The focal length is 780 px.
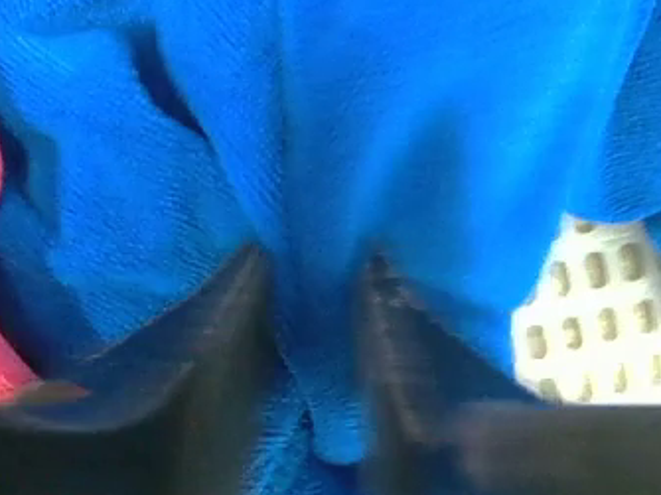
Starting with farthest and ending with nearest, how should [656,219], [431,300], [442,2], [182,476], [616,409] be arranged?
1. [656,219]
2. [431,300]
3. [442,2]
4. [182,476]
5. [616,409]

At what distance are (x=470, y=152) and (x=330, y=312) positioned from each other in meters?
0.038

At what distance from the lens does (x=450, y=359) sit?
0.089 meters

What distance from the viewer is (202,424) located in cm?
7.4

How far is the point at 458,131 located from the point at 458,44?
0.049ft

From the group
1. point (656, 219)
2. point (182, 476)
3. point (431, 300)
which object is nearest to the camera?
point (182, 476)

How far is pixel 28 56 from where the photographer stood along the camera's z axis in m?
0.129

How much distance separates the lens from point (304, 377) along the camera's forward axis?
5.73 inches

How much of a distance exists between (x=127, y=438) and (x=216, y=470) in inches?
1.22

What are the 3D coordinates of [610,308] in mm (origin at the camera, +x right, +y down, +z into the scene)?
(75, 16, 207)

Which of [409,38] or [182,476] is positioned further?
[409,38]

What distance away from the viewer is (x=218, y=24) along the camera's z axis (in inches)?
5.06

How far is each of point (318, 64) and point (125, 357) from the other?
2.37 inches

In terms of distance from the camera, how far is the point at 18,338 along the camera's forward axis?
145 mm

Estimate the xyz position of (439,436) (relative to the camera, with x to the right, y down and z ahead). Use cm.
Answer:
(0.5, 0.8, 3.3)

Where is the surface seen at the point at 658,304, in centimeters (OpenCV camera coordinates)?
(8.7, 1.5, 20.5)

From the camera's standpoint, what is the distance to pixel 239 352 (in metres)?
0.097

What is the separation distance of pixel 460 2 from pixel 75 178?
73 mm

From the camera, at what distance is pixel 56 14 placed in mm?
131

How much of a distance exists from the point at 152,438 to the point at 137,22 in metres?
0.095

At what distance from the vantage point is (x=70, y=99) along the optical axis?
132 millimetres

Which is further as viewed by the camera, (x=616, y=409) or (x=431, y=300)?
(x=431, y=300)
